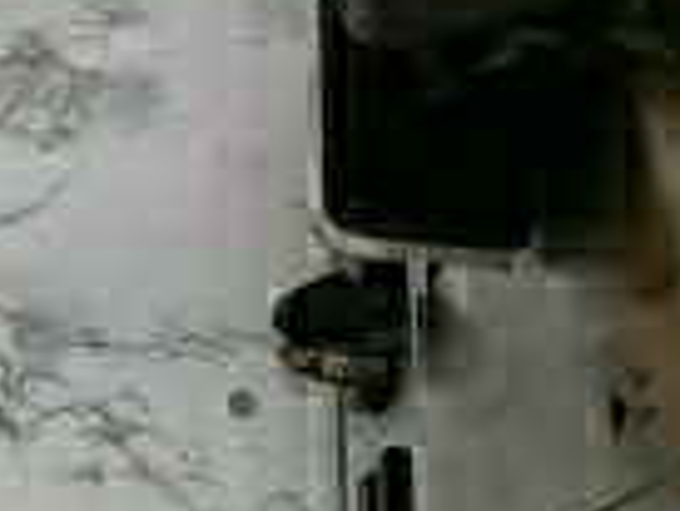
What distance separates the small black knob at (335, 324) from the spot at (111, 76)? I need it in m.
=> 0.10 meters.
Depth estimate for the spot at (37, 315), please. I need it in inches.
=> 12 inches.
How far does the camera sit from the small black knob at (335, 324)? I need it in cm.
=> 26 centimeters.
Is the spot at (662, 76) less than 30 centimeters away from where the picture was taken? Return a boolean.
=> True
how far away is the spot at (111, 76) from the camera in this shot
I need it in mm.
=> 333 millimeters.
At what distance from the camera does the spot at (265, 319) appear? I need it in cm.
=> 32 centimeters.
